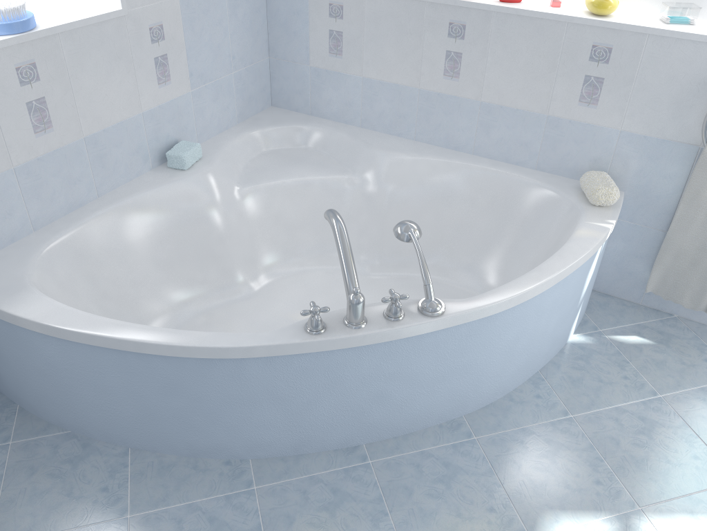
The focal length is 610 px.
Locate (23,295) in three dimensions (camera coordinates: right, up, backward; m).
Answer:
(-0.88, -0.08, -1.64)

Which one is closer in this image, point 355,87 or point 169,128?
point 169,128

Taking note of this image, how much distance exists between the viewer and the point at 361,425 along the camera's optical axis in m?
1.77

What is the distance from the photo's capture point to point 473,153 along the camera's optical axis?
243 cm

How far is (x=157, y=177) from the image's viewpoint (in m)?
2.21

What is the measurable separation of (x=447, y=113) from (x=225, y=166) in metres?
0.89

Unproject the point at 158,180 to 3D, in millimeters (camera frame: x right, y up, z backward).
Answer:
(-697, 305, -2189)

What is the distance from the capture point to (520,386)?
202cm

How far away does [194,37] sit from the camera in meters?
2.24

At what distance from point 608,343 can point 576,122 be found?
2.62ft

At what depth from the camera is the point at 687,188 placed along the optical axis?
80.1 inches

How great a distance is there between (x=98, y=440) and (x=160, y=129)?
1.10 meters

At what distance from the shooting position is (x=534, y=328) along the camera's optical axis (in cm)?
189

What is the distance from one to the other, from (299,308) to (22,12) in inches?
49.9

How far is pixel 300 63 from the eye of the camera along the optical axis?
8.57ft

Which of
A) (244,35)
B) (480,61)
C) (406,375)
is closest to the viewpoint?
(406,375)

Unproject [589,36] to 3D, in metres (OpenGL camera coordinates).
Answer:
(0.77, 0.75, -2.01)

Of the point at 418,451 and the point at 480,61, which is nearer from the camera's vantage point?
the point at 418,451

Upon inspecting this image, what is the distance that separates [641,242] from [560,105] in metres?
0.60

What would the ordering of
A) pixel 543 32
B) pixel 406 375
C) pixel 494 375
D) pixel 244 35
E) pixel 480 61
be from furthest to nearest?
pixel 244 35, pixel 480 61, pixel 543 32, pixel 494 375, pixel 406 375

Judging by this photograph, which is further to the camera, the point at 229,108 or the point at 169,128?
the point at 229,108

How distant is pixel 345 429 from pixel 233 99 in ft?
4.85

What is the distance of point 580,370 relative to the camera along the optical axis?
2.10 m
